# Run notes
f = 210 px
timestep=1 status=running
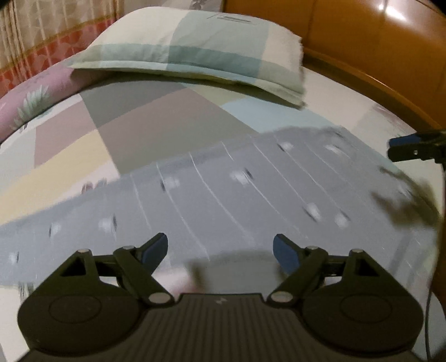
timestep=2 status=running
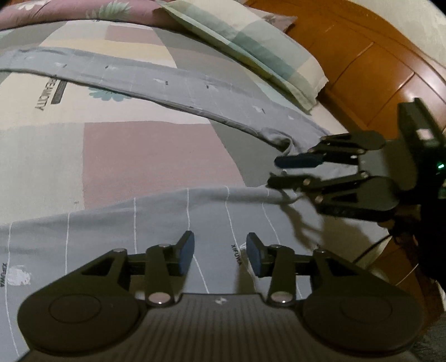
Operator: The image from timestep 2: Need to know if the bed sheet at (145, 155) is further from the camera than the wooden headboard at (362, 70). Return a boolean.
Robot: False
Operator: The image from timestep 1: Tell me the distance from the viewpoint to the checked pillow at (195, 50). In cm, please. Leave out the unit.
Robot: 42.2
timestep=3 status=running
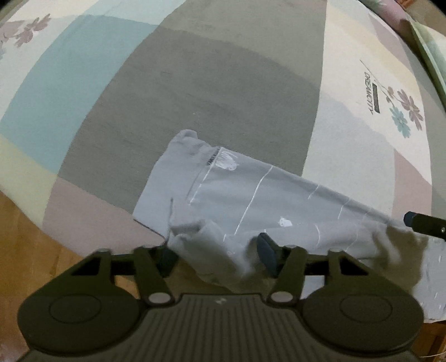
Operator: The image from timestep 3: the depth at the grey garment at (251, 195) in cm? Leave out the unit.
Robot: 17.9
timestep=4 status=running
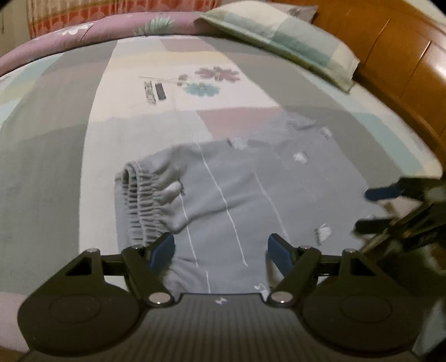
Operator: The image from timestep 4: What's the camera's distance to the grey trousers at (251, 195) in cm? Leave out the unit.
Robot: 22.2
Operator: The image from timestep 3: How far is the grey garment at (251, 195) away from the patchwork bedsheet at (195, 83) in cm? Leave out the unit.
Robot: 12.7
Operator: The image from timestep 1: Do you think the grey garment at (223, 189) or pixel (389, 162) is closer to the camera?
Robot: grey garment at (223, 189)
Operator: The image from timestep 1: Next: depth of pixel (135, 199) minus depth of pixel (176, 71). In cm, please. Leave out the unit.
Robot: -19.3
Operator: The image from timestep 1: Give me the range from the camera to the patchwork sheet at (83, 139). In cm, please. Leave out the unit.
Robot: 35.0
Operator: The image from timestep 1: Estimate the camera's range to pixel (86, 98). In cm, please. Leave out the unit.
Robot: 47.5
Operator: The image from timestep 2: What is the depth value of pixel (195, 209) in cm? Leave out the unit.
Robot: 18.1
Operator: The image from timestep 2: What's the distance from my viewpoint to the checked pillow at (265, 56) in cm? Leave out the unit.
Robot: 54.6
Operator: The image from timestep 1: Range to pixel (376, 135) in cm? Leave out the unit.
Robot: 37.3
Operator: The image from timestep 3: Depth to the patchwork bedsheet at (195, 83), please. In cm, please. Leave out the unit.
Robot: 19.7
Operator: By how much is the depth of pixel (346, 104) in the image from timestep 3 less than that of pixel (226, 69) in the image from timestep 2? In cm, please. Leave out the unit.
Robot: 25.5
